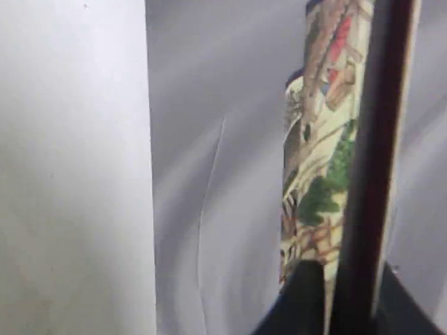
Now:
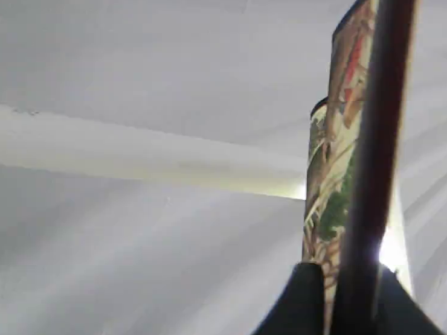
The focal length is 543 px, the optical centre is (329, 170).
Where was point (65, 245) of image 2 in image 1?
[188, 27]
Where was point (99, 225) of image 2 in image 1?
[221, 7]
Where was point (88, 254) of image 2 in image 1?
[210, 38]
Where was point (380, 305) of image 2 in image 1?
on the gripper
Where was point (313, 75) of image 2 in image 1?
out of view
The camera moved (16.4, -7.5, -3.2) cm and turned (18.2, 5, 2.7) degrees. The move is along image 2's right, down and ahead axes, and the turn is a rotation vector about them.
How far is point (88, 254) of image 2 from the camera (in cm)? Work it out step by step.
In image 1: (210, 38)
Lens distortion: small
Corrected for the turn = (210, 38) rotated by (-18.2, -5, -2.7) degrees = (160, 219)
Disparity in x = 160 - 88 = 72 px
Pixels from centre = 160 - 329 = -169 px
Depth = (focal length × move right - pixels from centre × move ahead) / disparity = (543 × 16.4 - (-169) × (-3.2)) / 72 = (8905.2 - 540.8) / 72 = 8364.4 / 72 = 116.2 cm
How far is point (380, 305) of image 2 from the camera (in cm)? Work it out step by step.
In image 1: it moves with the camera, so can't triangulate
Depth by eye ≈ 9.5 cm
